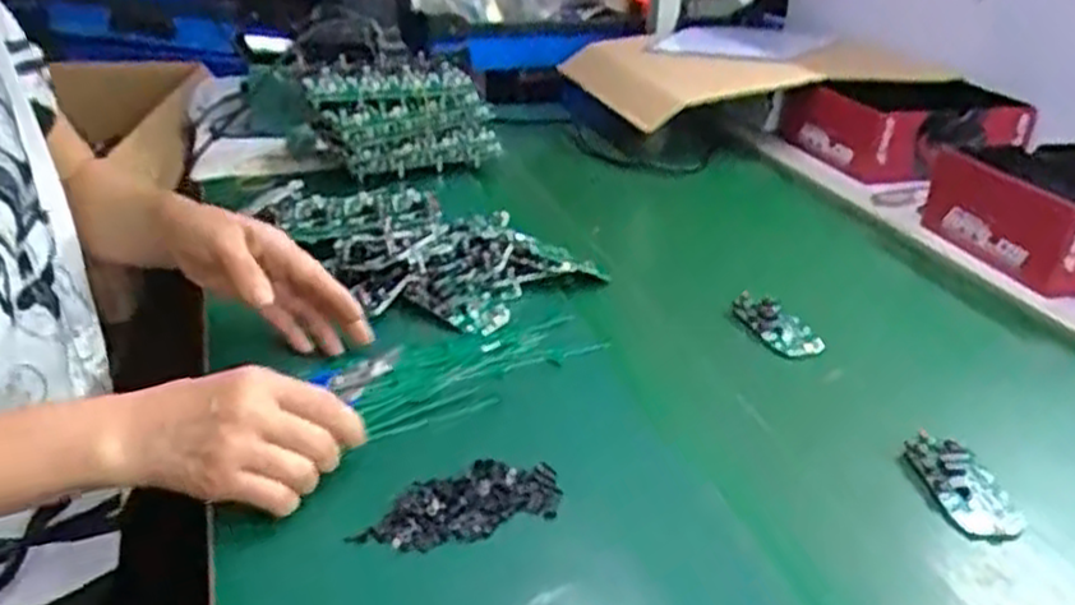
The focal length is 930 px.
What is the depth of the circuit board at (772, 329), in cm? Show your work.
Opposite edges: (738, 294), (816, 356)
Physical size ≈ 8.4 cm
Apparent size = √((816 − 738)² + (356 − 294)²) = 100 px
Depth = focal length × physical size / apparent size = 930 × 8.4 / 100 = 78.1 cm
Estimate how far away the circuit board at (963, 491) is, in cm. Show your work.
Opposite edges: (920, 429), (1010, 540)
Physical size ≈ 9.1 cm
Apparent size = √((1010 − 920)² + (540 − 429)²) = 143 px
Depth = focal length × physical size / apparent size = 930 × 9.1 / 143 = 59.2 cm
